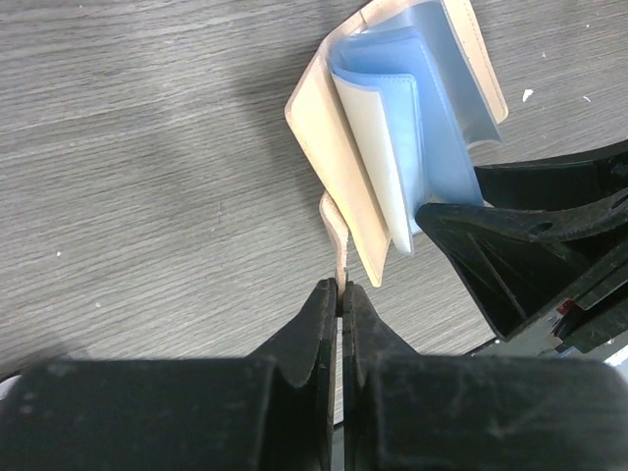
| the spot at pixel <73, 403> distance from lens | 3.3cm |
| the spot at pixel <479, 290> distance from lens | 20.4cm |
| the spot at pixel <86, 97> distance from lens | 18.2cm |
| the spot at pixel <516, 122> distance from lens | 28.2cm |
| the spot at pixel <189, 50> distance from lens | 19.2cm |
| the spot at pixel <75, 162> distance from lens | 18.8cm |
